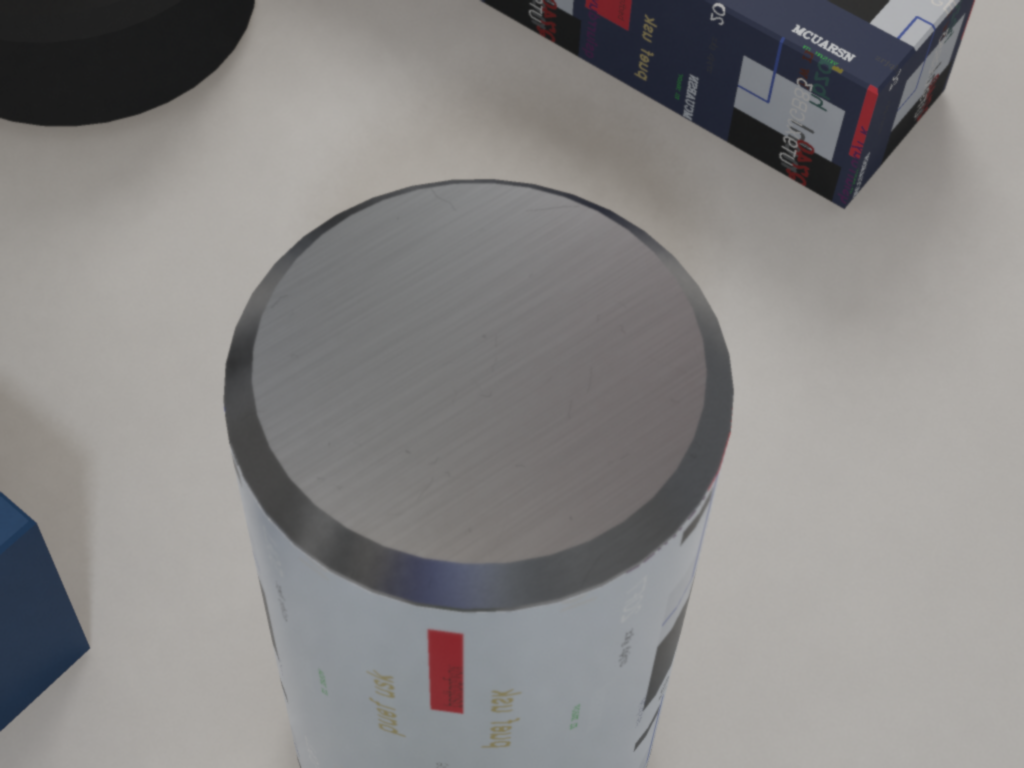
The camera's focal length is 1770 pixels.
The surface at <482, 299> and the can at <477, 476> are 27 mm apart.
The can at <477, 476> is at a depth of 217 mm.
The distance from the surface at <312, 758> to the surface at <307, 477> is 89 mm.
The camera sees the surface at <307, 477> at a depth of 216 mm.
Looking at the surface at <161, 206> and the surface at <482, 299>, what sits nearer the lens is the surface at <482, 299>.
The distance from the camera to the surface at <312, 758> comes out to 289 mm.
